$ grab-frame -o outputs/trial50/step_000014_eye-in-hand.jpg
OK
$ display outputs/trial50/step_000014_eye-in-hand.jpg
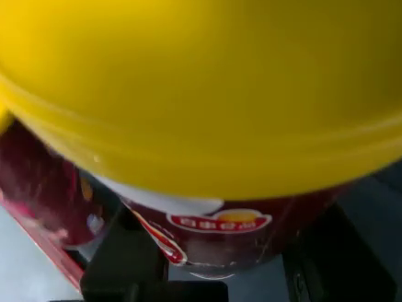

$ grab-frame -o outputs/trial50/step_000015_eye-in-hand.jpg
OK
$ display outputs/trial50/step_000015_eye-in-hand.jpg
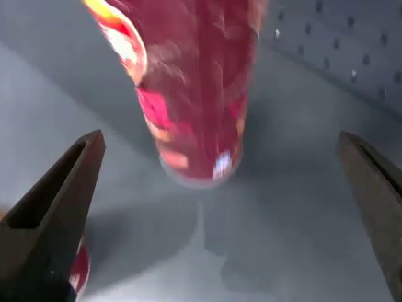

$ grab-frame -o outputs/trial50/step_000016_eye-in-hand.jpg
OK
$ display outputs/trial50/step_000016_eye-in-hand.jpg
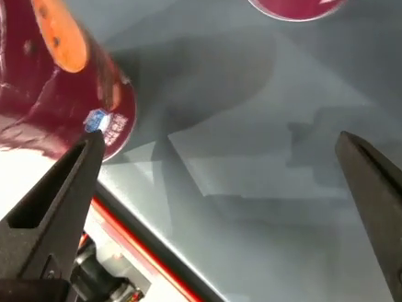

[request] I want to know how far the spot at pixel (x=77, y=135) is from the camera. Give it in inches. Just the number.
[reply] 4.7
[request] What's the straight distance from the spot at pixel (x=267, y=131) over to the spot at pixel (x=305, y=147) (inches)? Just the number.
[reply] 0.9
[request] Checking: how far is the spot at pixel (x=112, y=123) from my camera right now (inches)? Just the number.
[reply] 5.7
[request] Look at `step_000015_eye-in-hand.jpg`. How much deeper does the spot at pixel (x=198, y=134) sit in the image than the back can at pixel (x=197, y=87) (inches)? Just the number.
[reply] 1.2
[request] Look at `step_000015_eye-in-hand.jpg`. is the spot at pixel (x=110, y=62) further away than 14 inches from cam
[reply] no
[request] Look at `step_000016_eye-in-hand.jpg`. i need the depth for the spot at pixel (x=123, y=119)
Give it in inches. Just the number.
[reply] 6.1
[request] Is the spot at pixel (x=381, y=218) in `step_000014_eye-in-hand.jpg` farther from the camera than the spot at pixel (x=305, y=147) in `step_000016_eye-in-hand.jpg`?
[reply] yes
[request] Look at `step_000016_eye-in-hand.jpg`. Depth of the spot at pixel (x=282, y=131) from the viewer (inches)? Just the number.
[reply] 6.6
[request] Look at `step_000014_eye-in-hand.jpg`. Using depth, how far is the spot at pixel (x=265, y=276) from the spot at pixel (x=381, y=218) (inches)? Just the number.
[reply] 5.8
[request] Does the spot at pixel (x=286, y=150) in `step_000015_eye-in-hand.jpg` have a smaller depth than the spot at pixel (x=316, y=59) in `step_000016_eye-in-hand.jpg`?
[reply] no
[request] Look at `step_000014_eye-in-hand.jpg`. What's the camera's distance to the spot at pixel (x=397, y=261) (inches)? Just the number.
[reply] 12.4
